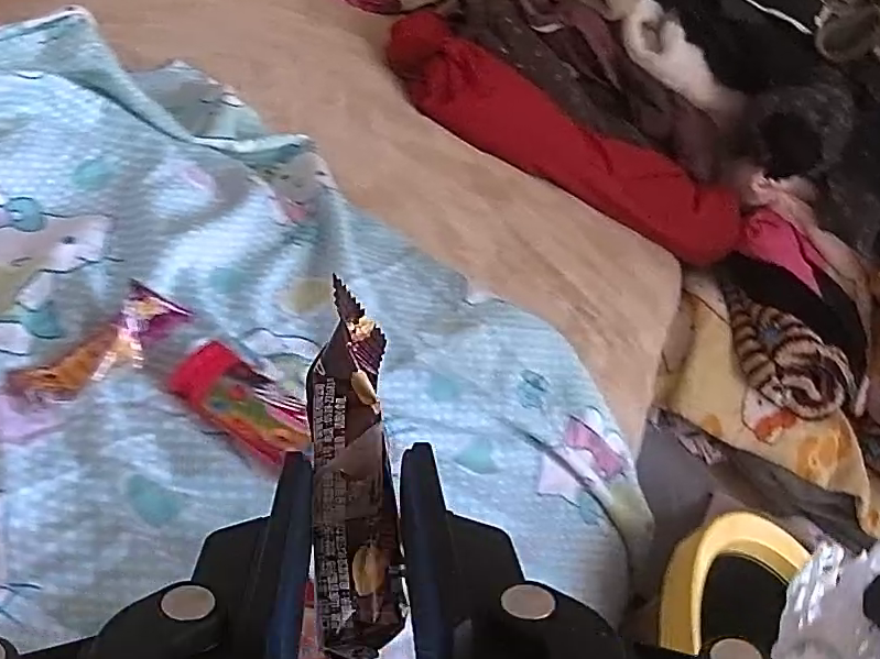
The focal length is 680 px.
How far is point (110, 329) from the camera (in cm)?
28.0
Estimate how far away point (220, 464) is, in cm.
28.1
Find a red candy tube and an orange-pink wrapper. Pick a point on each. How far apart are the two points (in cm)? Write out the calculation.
Red candy tube: at (239, 402), depth ≈ 28.7 cm
Orange-pink wrapper: at (96, 357), depth ≈ 27.5 cm
Offset in the image plane ≈ 6.4 cm
Depth offset = 28.7 - 27.5 = 1.2 cm
Distance = √(offset in the image plane² + depth offset²) = √(6.4² + 1.2²) = 6.5 cm
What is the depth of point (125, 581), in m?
0.222
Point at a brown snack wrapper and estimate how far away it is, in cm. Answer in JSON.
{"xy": [349, 451], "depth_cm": 11.9}
